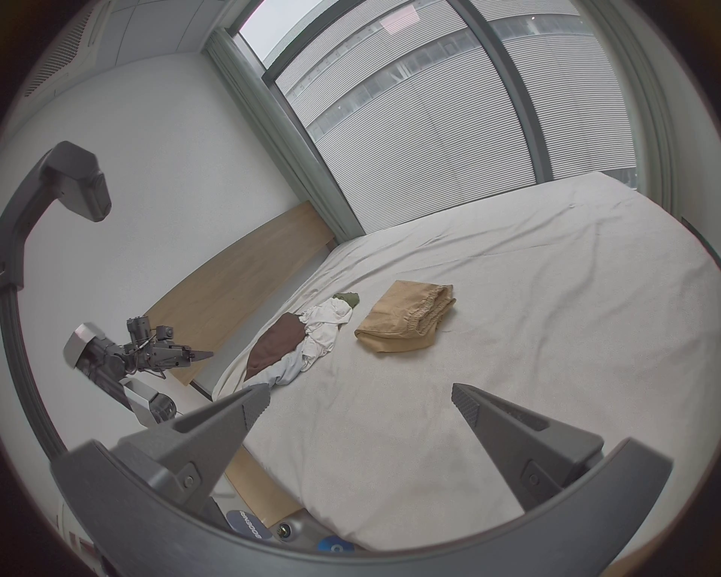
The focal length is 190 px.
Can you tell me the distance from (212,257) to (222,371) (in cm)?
62.9

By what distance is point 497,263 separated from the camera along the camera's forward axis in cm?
50.7

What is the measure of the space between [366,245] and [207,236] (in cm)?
99.4

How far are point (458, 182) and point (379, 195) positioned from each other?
1.872 ft

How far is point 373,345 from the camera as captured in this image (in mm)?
500

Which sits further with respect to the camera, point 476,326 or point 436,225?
point 436,225

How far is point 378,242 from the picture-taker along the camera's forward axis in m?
1.221

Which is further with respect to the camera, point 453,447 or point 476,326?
point 476,326

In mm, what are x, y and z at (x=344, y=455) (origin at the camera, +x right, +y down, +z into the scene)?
(-29, 325, 309)

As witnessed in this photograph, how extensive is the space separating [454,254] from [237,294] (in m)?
1.110

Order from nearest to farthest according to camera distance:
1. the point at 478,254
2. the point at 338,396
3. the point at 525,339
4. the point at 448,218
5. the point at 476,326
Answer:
the point at 525,339 → the point at 476,326 → the point at 338,396 → the point at 478,254 → the point at 448,218

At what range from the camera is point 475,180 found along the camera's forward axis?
102.6cm

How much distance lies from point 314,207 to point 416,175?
838mm

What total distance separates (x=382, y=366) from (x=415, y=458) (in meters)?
0.225

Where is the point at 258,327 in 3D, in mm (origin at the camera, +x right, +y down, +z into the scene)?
(-601, 225, 1073)

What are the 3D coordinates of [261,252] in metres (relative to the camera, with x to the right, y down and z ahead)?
(-0.629, -0.236, 1.157)

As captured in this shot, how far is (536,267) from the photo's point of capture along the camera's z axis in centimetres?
40.5

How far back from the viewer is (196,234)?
2.919 ft

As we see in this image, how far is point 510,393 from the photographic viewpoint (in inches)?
9.78

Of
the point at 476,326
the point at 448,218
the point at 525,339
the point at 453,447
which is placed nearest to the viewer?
the point at 453,447

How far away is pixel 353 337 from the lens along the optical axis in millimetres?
601

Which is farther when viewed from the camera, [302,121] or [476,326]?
[302,121]

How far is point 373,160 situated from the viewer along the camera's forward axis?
1226 mm
